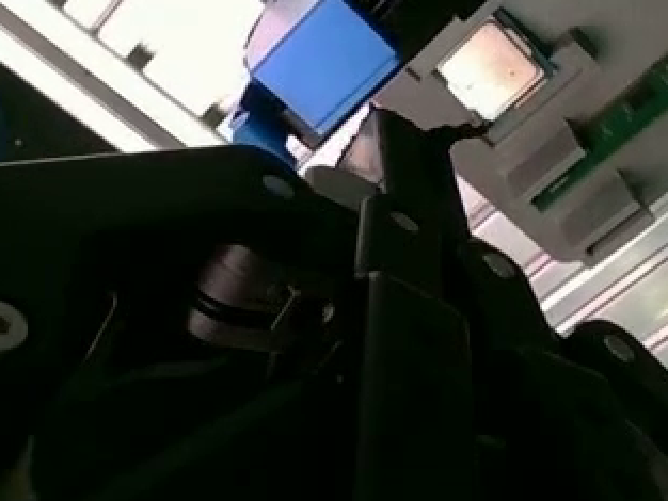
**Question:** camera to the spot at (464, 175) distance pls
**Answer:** The spot at (464, 175) sits about 36.7 cm away.

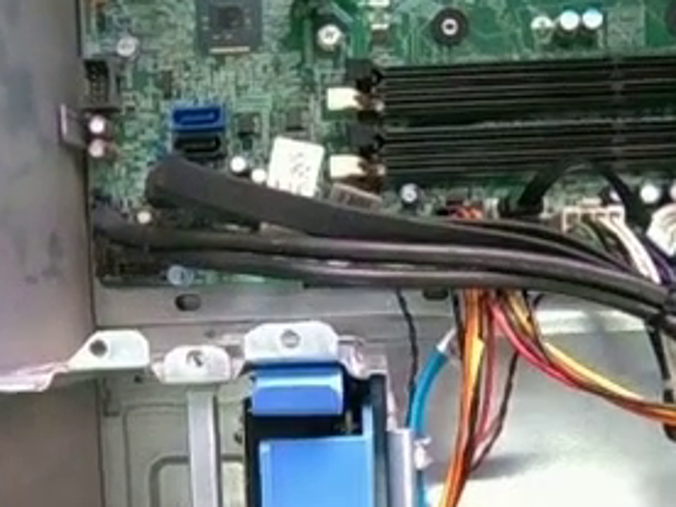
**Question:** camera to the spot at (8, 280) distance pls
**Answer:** The spot at (8, 280) sits about 26.0 cm away.

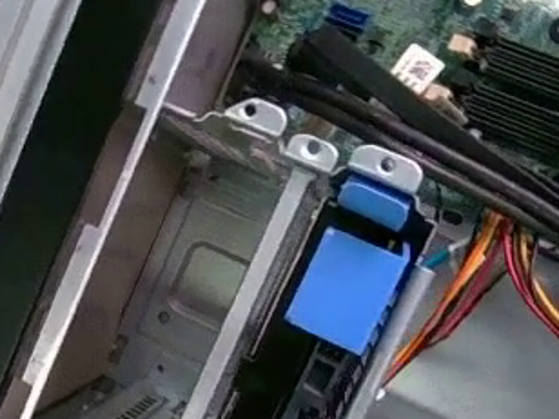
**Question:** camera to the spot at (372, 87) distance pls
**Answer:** The spot at (372, 87) sits about 25.5 cm away.

